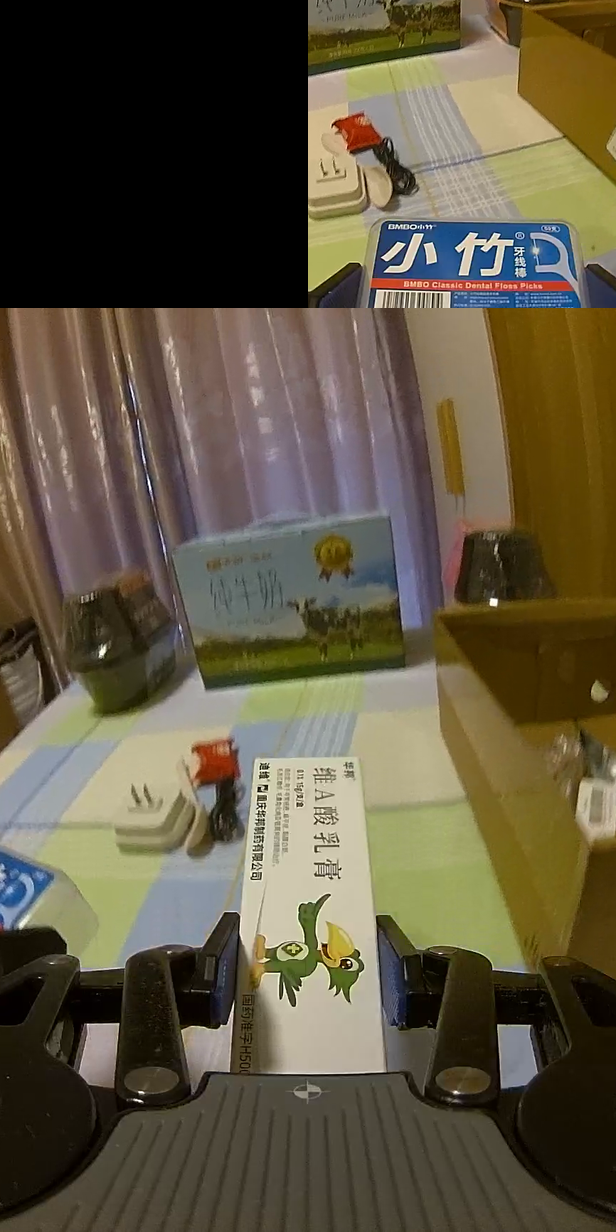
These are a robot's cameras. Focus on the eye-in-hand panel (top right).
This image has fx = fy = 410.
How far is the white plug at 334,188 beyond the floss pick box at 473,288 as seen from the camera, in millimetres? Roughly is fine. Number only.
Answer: 247
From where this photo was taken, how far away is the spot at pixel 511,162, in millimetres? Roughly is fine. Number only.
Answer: 448
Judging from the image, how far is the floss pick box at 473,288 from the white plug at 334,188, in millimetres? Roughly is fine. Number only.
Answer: 278
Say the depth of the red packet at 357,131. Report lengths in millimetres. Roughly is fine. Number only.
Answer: 468
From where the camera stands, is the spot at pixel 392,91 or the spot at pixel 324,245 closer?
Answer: spot at pixel 324,245
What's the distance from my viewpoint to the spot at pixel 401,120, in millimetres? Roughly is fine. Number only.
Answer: 516
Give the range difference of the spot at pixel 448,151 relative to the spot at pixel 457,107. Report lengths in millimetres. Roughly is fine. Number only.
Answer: -77
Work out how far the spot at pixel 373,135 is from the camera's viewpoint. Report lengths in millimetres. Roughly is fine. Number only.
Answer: 474
